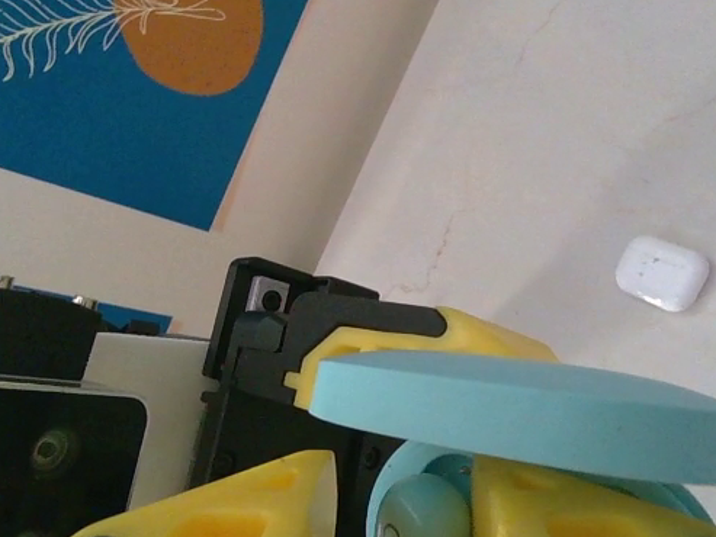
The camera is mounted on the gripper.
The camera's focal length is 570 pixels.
Prompt: Tell me how far it is between the spot at [257, 508] and the spot at [381, 148]. (in inches) No need to be exact.
Response: approximately 26 inches

Prompt: In terms of distance from the camera, by what margin does the spot at [323, 111] exceed the spot at [660, 235] in inches? No need to be exact.
Response: approximately 13 inches

Prompt: I'd like to know the distance between the spot at [323, 111] and the spot at [37, 82]. (in inches) No need to be exact.
Response: approximately 12 inches

